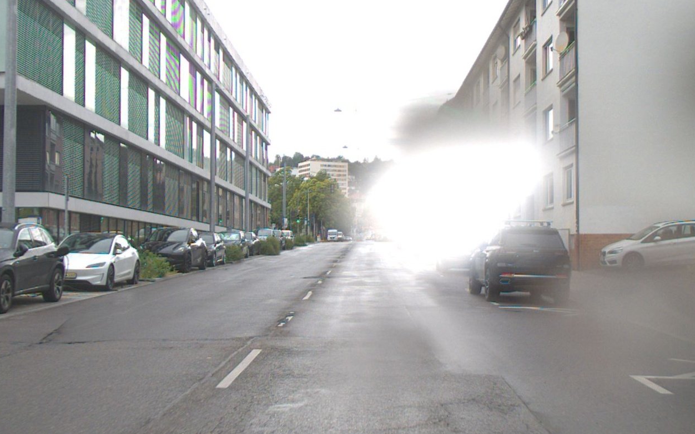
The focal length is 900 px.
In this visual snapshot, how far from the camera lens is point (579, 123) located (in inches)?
1284

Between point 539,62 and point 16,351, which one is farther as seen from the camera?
point 539,62

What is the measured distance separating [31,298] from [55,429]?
11.2 m

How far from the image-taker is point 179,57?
56.7 m

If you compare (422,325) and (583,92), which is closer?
(422,325)

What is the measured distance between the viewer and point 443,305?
813 inches

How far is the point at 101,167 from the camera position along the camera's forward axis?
39.6 metres

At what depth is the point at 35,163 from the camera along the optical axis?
1310 inches

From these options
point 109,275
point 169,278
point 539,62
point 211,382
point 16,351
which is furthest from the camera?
point 539,62

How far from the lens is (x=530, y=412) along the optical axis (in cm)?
839

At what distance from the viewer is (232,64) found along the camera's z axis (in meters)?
78.6

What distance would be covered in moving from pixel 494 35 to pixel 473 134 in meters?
15.4

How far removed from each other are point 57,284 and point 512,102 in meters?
32.8

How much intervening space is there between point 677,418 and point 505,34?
42464 millimetres

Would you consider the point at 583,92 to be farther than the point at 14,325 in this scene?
Yes

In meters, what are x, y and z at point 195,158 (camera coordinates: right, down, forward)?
(-10.34, -3.76, 61.07)

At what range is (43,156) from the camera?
33.3 m

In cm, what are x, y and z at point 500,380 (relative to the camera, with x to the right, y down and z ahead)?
(175, 178, 1020)

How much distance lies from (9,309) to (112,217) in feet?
78.4

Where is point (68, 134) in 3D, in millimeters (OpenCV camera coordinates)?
(-11031, -3098, 35708)

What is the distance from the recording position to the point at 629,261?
30.5m

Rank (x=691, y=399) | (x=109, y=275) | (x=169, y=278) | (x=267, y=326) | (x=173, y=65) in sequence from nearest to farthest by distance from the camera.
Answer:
(x=691, y=399) < (x=267, y=326) < (x=109, y=275) < (x=169, y=278) < (x=173, y=65)

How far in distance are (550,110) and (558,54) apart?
2743 mm
